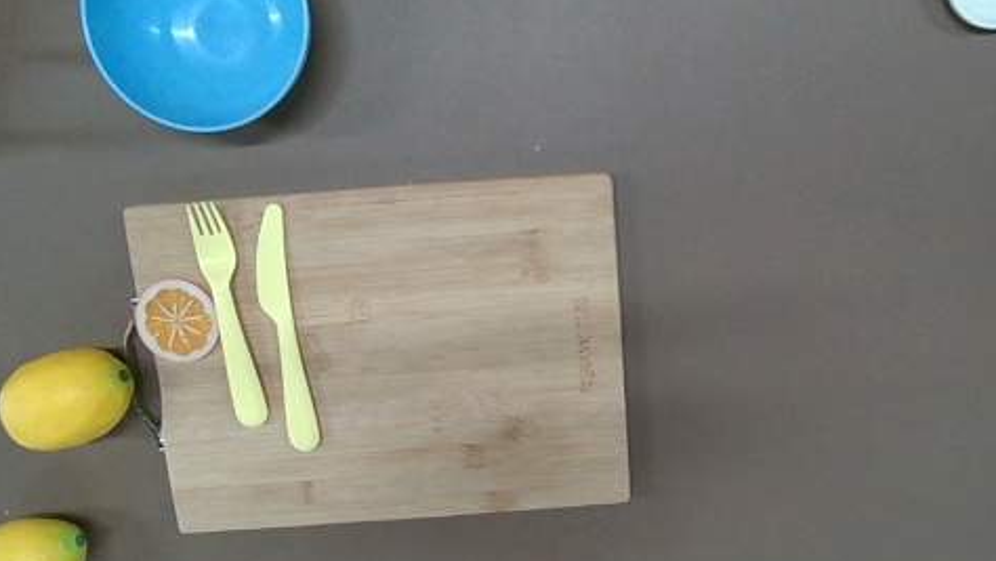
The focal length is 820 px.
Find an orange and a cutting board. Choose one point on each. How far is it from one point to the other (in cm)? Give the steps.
Orange: pixel (173, 312), depth ≈ 55.3 cm
Cutting board: pixel (459, 305), depth ≈ 56.0 cm
Difference across the image ≈ 19.5 cm
Depth difference = 56.0 − 55.3 = 0.7 cm
Distance = √(difference across the image² + depth difference²) = √(19.5² + 0.7²) = 19.5 cm
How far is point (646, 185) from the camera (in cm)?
56.3
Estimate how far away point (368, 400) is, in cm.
57.2
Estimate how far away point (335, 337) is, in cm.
56.2
